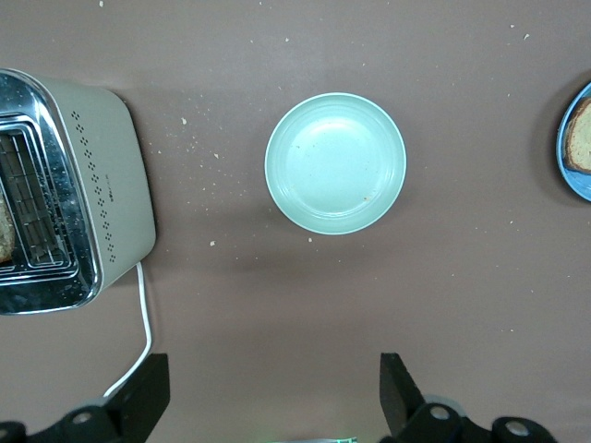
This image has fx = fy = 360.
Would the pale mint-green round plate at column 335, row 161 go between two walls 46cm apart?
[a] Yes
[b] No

a

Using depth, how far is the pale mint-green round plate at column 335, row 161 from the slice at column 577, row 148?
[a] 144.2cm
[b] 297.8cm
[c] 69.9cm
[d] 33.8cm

d

